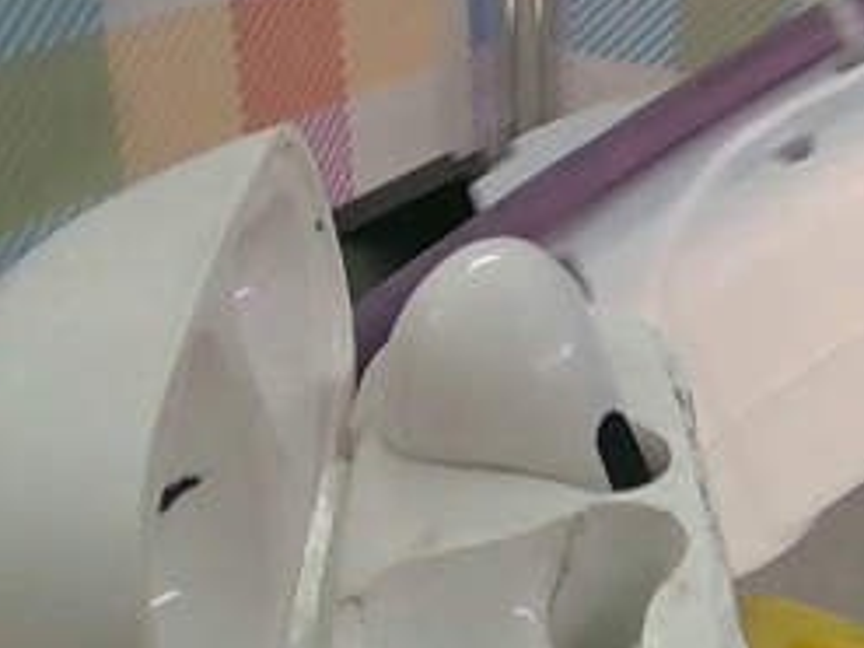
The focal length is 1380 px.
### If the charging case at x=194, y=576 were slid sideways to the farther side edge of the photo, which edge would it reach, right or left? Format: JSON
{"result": "right"}

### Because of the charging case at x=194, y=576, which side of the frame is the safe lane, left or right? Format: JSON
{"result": "right"}

